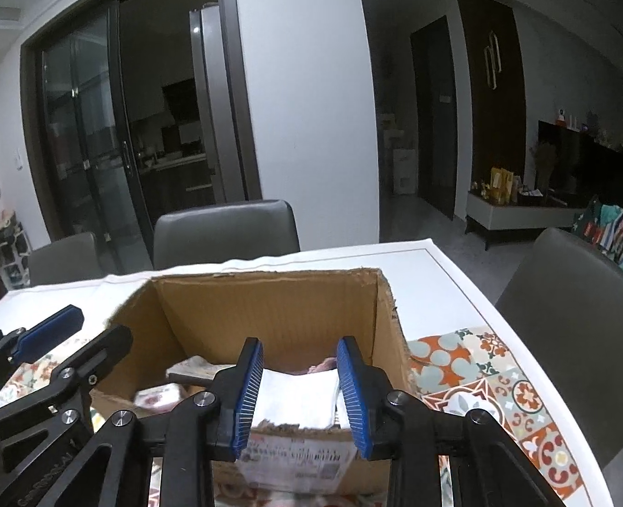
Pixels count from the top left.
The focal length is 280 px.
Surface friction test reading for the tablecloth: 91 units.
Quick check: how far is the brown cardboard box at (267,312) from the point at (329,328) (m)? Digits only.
0.06
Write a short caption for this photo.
Open cardboard box on a dining table
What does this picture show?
Black gripper jaws with blue ridged tips reach toward an open cardboard box holding a few items, on a table with a white and patterned covering and grey chairs around it.
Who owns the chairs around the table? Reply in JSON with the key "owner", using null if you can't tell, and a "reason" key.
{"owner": null, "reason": "The photo doesn't show who owns the chairs."}
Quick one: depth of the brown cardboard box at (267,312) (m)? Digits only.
0.26
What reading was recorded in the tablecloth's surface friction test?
The tablecloth's surface friction test reading was 91 units.
